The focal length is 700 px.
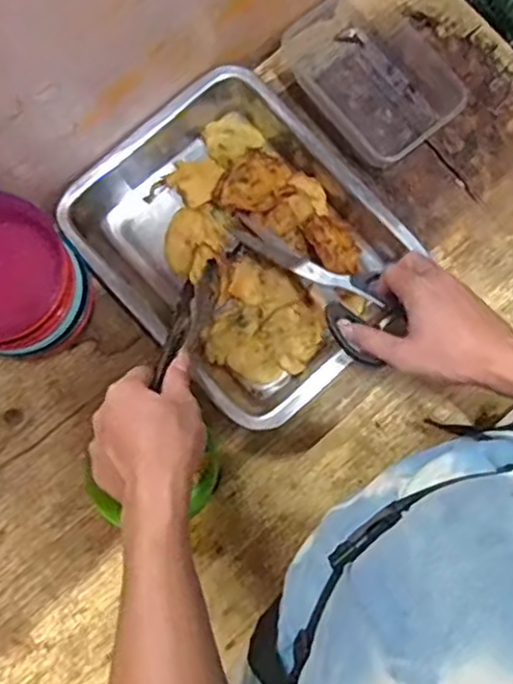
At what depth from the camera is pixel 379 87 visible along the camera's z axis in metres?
0.719

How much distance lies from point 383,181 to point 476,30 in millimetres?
194

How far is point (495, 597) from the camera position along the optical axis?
0.958 feet

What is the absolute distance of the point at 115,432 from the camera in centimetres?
50.2

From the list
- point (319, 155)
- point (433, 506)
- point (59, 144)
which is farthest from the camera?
point (319, 155)

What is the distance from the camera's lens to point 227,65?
67.5 cm

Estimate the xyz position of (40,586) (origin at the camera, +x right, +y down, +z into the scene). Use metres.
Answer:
(-0.197, 0.224, 0.655)

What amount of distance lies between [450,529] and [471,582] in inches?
1.93

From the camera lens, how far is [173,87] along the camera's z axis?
677 mm

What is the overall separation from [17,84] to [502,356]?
0.403 metres

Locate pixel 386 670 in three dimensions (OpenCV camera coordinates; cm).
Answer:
(5.5, 13.9, 29.3)

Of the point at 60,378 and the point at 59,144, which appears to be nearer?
the point at 59,144

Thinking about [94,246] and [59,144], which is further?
[94,246]

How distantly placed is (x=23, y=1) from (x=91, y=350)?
327 millimetres

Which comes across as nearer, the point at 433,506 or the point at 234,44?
the point at 433,506

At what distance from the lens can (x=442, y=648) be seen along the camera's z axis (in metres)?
0.286

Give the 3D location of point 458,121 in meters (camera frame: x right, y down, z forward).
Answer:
(0.210, -0.229, 0.711)

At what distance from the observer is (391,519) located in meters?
0.415

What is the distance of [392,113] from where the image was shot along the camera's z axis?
28.18 inches

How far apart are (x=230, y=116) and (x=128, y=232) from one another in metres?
0.158

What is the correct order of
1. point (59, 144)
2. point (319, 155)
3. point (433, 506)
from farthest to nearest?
point (319, 155)
point (59, 144)
point (433, 506)

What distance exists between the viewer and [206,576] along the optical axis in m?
0.647

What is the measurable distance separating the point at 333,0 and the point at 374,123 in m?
0.139
